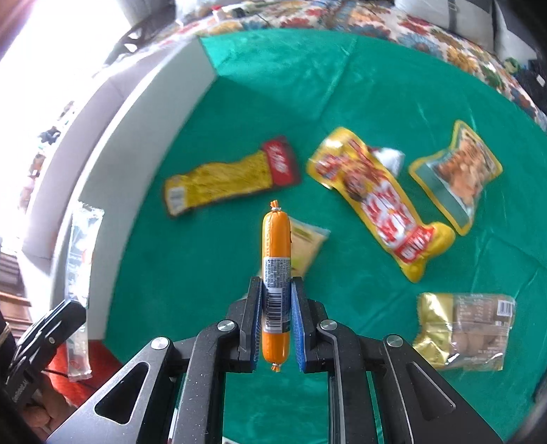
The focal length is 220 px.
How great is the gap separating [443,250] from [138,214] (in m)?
0.353

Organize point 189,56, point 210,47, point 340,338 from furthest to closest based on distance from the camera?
point 210,47
point 189,56
point 340,338

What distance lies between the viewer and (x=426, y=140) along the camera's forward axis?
0.678 ft

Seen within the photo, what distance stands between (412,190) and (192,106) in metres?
0.333

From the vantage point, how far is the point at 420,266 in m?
0.160

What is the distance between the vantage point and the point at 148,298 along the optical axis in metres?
0.213

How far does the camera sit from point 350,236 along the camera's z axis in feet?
0.631

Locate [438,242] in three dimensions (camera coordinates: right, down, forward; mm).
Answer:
(144, 17, 148)

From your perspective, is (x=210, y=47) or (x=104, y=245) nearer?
(x=104, y=245)

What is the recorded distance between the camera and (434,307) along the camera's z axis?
13.8 centimetres

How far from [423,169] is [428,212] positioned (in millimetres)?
46

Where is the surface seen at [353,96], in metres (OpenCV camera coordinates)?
(0.109, -0.174, 0.247)

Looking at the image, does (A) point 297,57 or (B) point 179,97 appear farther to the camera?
(A) point 297,57

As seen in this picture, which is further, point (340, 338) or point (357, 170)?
point (357, 170)

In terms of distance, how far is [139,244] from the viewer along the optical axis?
0.239 m

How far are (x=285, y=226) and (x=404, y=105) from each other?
264mm

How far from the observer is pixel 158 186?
26.1 centimetres

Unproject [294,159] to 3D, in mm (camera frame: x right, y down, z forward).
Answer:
(23, -68, 227)

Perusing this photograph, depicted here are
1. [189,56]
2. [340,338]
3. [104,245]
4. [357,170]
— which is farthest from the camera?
[189,56]

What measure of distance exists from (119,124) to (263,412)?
34.9 cm

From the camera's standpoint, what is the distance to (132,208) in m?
0.244

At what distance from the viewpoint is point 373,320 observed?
163 millimetres

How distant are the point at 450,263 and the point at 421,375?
0.172m
